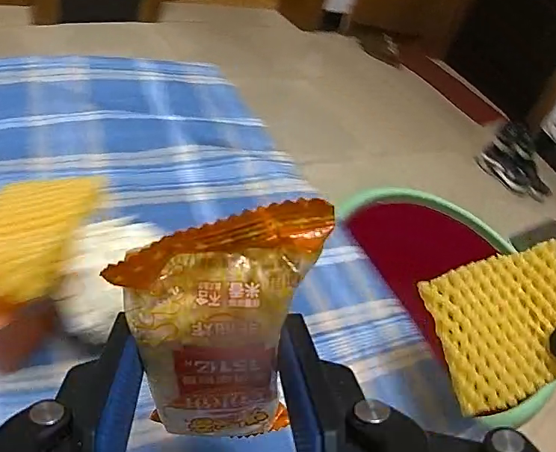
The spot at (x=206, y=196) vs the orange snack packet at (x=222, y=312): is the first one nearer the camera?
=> No.
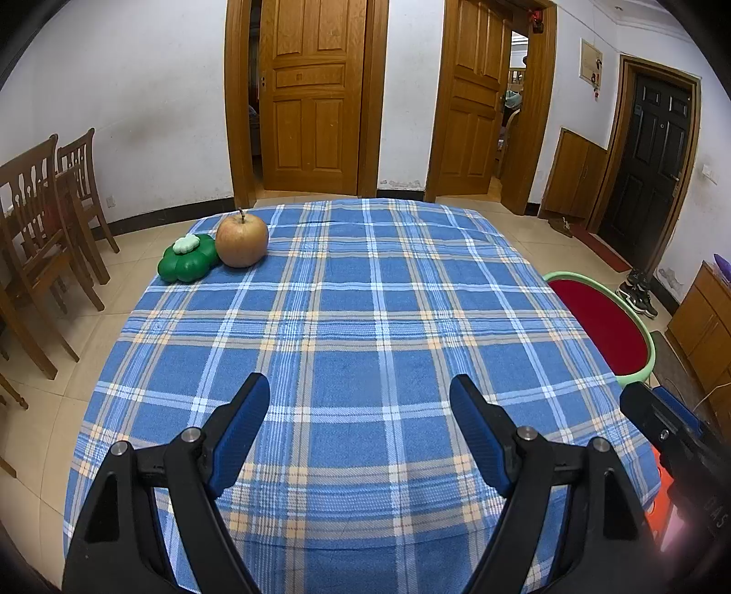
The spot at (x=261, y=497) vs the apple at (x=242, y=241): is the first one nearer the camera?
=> Yes.
